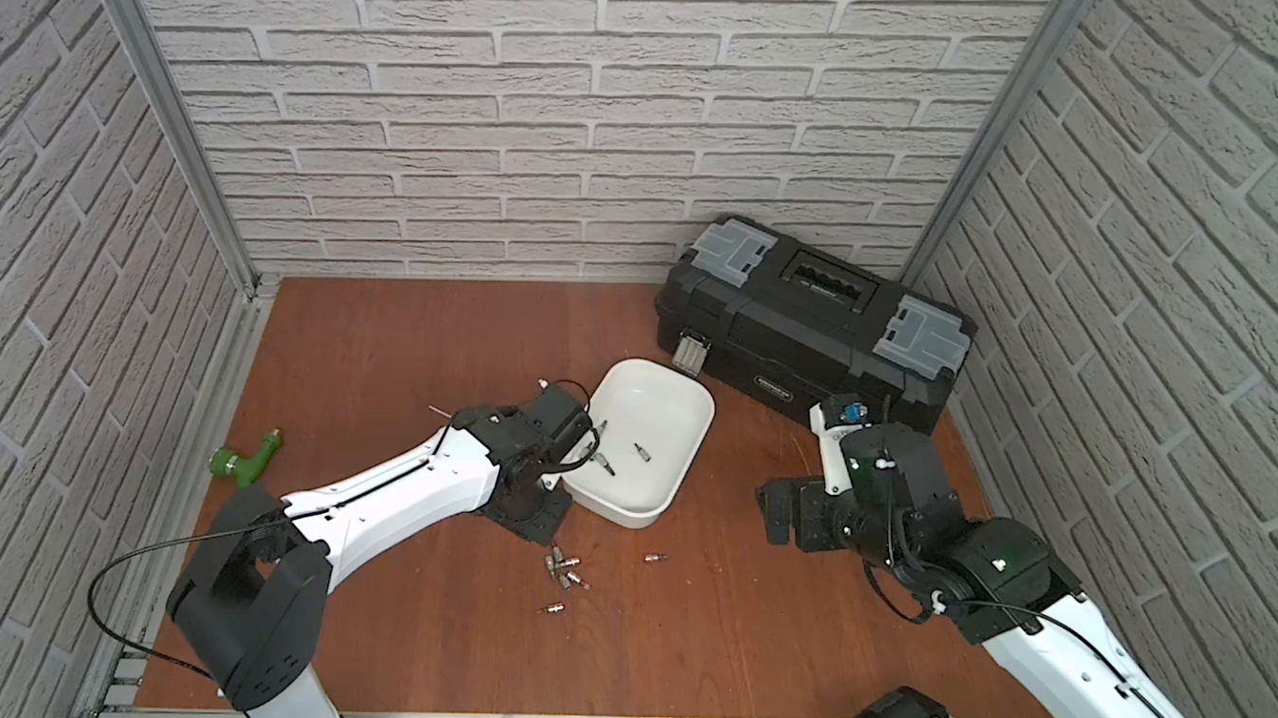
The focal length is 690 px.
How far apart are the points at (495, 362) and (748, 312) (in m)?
0.399
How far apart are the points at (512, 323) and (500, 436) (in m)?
0.566
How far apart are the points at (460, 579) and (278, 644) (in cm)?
47.2
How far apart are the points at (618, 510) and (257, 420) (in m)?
0.563
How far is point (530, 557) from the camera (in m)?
0.909
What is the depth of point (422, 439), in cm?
58.3
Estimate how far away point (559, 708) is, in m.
0.800
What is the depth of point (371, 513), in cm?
51.2
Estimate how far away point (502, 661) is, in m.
0.829
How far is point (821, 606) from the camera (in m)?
0.870
